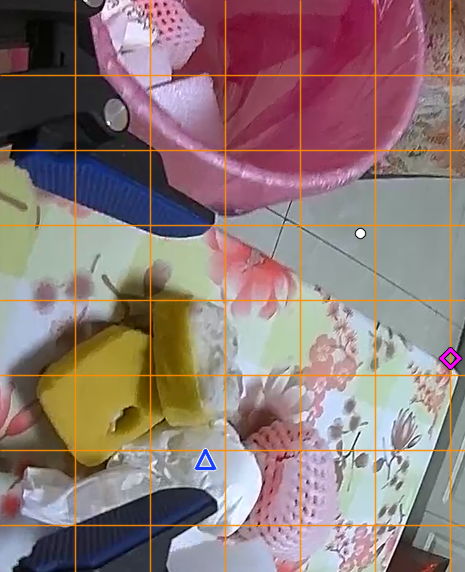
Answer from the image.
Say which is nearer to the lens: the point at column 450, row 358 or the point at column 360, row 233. The point at column 360, row 233
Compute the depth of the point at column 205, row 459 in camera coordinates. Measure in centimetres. 22.6 cm
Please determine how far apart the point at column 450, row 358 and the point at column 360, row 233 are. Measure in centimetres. 74.5 cm
